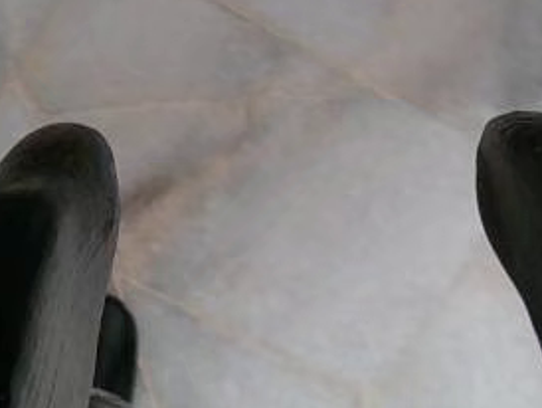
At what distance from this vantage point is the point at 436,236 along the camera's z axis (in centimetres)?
70.1

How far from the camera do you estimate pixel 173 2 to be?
2.262ft

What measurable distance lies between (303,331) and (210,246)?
104 millimetres

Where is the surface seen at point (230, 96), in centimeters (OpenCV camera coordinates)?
(-3.5, -9.4, 68.9)

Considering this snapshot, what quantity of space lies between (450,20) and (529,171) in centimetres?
66.0

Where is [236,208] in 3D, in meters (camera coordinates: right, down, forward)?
(-0.030, 0.004, 0.684)

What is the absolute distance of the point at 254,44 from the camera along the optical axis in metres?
0.694

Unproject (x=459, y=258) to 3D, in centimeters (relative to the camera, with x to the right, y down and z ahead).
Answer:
(16.0, 4.4, 70.2)

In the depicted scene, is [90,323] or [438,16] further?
[438,16]

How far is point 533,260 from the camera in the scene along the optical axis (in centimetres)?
9.1

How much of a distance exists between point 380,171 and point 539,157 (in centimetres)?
61.5

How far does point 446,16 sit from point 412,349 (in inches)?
11.45

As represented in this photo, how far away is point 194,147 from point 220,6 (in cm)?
12.8

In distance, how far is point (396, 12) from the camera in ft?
2.328

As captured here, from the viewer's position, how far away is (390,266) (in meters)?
0.696

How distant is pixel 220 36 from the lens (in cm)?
69.2

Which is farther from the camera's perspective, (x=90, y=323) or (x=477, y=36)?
(x=477, y=36)

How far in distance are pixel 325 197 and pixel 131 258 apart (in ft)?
0.565

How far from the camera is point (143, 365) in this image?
669 mm

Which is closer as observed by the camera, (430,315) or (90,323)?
(90,323)

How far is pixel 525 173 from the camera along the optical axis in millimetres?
90
